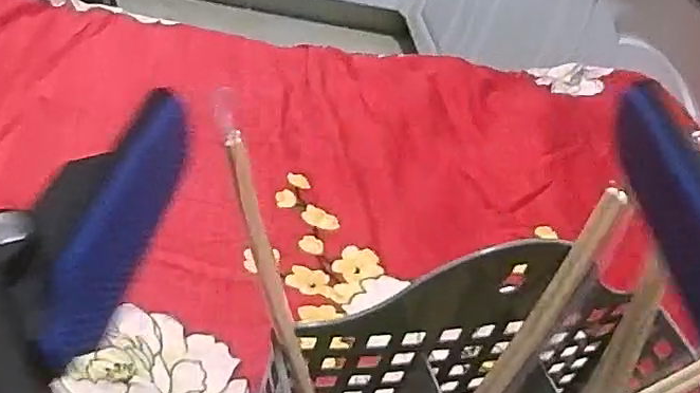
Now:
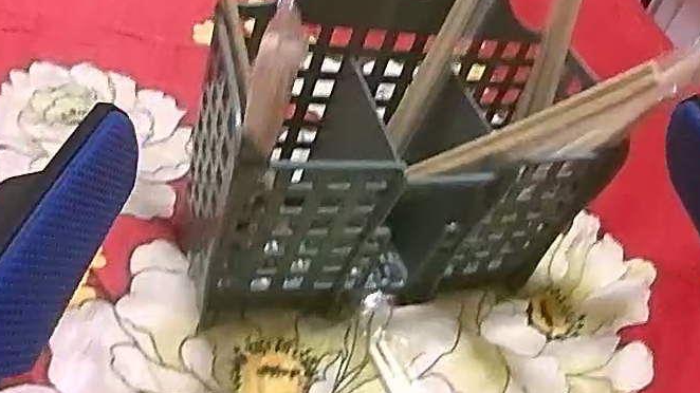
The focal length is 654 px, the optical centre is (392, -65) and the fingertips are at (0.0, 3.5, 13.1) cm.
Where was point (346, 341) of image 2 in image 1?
out of view
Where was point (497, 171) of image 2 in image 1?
out of view
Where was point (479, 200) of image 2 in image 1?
out of view
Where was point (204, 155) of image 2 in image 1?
out of view
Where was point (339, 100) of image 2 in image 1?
out of view
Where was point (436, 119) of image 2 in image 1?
out of view
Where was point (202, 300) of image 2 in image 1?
out of view
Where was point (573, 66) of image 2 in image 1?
[662, 325]
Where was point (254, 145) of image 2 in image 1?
out of view
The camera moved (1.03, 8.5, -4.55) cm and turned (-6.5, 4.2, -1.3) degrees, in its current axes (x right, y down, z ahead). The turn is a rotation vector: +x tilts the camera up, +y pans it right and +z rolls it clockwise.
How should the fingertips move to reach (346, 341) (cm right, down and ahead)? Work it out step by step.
In image 1: out of view, so can't triangulate
Depth by eye ≈ 24.5 cm
Right of the camera ≈ -2.0 cm
Down from the camera ≈ 17.8 cm
From the fingertips = (right, down, depth) − fingertips = (-2.0, 17.8, 24.5) − (0.0, 3.5, 13.1) = (-2.0, 14.3, 11.4) cm
Between the fingers? no
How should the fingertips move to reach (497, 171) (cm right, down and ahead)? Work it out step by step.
In image 1: out of view, so can't triangulate
Depth by eye ≈ 24.5 cm
Right of the camera ≈ 4.2 cm
Down from the camera ≈ 9.4 cm
From the fingertips = (right, down, depth) − fingertips = (4.2, 9.4, 24.5) − (0.0, 3.5, 13.1) = (4.2, 5.9, 11.4) cm
Between the fingers? no
